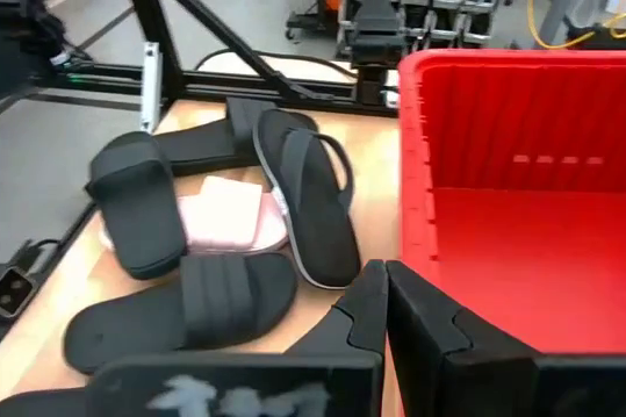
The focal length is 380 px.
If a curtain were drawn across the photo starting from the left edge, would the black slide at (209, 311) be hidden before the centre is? Yes.
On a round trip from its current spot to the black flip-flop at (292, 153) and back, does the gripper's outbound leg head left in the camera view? Yes.
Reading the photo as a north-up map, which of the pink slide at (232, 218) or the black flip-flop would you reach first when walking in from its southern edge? The pink slide.
